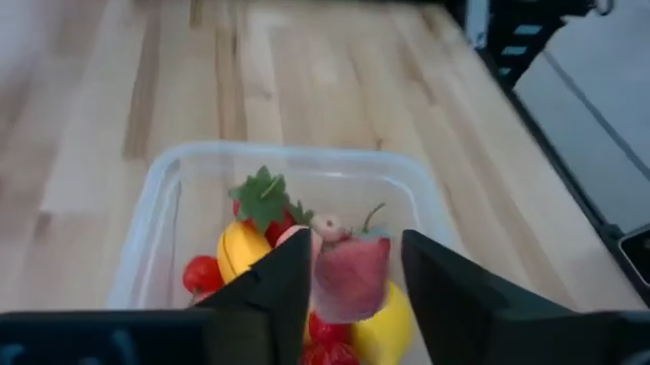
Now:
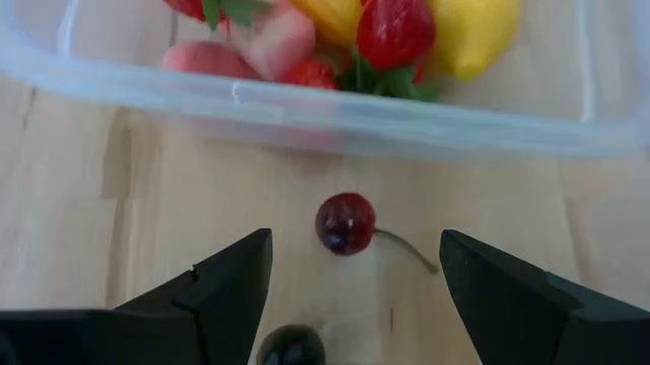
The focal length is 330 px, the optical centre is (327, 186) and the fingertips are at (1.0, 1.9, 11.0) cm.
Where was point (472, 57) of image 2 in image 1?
[388, 361]
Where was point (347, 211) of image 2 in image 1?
out of view
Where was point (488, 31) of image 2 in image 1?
[393, 341]
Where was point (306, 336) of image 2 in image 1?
out of view
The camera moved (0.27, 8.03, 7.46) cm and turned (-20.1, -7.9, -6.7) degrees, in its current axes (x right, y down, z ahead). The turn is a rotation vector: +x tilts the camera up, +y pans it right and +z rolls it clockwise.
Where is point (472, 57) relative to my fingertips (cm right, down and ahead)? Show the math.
Same point in image 1: (388, 361)
Lens distortion: small
With the camera's turn undone = (388, 361) rotated by (20.1, 7.9, 6.7) degrees = (414, 242)
Parallax in y = 242 - 57 = 185 px
Pixels from centre = 242 - 186 = 56 px
Depth = (focal length * move down - pixels from centre * move ahead) / parallax = (330 * 8.03 - 56 * 7.46) / 185 = (2649.9 - 417.76) / 185 = 2232.14 / 185 = 12.1 cm
Right of the camera = (x - centre x) * depth / focal length = (472 - 327) * 12.1 / 330 = 5.3 cm
Down from the camera = (y - centre y) * depth / focal length = (57 - 186) * 12.1 / 330 = -4.7 cm
Offset = (right, down, depth) - fingertips = (5.3, -4.7, 12.1) - (1.0, 1.9, 11.0) = (4.3, -6.6, 1.1) cm
Would the fingertips close on that exact spot? no
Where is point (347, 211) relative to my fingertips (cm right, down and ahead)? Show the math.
Same point in image 1: out of view, so can't triangulate
Estimated depth ~ 11.9 cm
Right of the camera = (x - centre x) * depth / focal length = (347 - 327) * 11.9 / 330 = 0.7 cm
Down from the camera = (y - centre y) * depth / focal length = (211 - 186) * 11.9 / 330 = 0.9 cm
Offset = (right, down, depth) - fingertips = (0.7, 0.9, 11.9) - (1.0, 1.9, 11.0) = (-0.3, -1.0, 0.9) cm
Would the fingertips close on that exact spot? maybe
